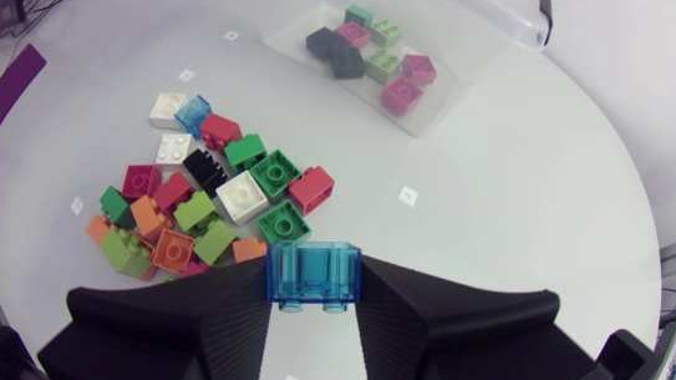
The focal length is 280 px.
In the actual world, the point at (197, 237) is how far from the point at (446, 314)?
=> 0.204m
In the actual world, the point at (255, 66) is how far from the point at (186, 51)?
=> 0.107m
In the actual world, the point at (212, 256) is how far from the point at (344, 202)?
=> 0.120m
Checking: how far is the point at (186, 51) from my camera right now?
=> 0.296m
Which would the camera see as farther away: the point at (446, 314) or the point at (344, 202)?
=> the point at (344, 202)
Where along the depth axis is the point at (212, 256), counting from the camera?
=> 0.187m
what depth is the point at (197, 237) at
=> 0.202m
